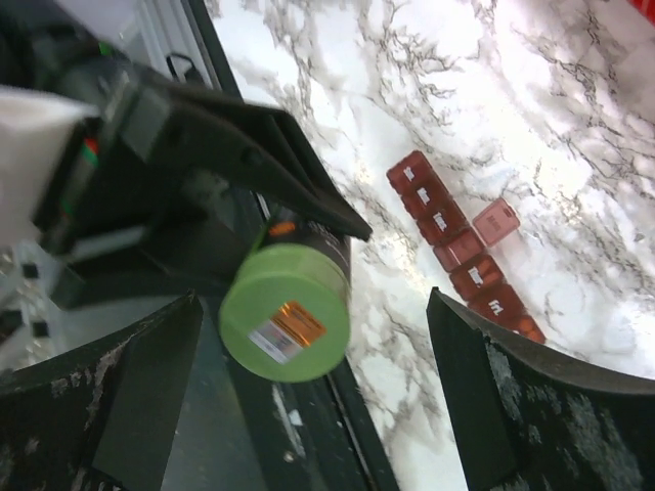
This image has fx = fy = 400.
which of the spot at (562, 430) and the spot at (492, 369) does the camera see from farther away -> The spot at (492, 369)
Tell me the distance between the camera and the spot at (423, 449). Give it in mm. -> 372 millimeters
Point to the green cap, then give the depth in mm. -> (287, 312), 145 millimeters
